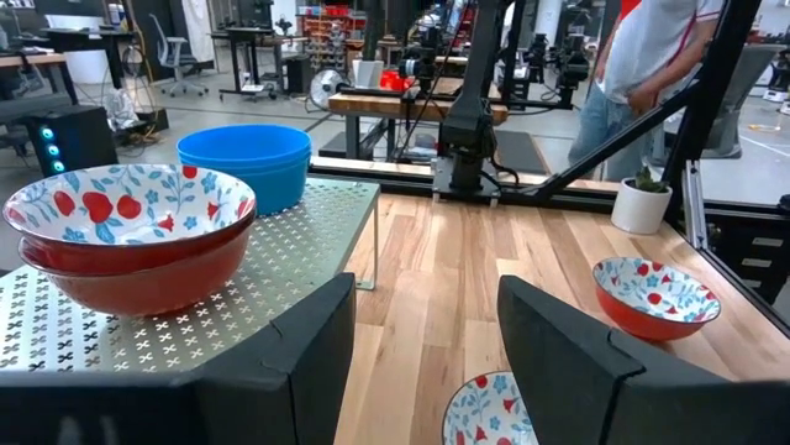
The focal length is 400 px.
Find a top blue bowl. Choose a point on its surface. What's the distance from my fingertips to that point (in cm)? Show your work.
Where the fingertips would meet: pixel (434, 296), depth ≈ 11.0 cm
Top blue bowl: pixel (259, 144), depth ≈ 42.4 cm
Forward = object depth - fingertip depth = 42.4 - 11.0 = 31.4 cm
Right of the fingertips ≈ -15.6 cm
Down from the fingertips ≈ -10.6 cm
Distance = √(forward² + right² + down²) = √(31.4² + (-15.6)² + (-10.6)²) = 36.6 cm
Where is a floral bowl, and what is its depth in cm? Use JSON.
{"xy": [657, 302], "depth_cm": 46.7}
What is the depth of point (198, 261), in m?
0.205
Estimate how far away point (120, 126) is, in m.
3.921
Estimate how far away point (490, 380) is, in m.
0.310
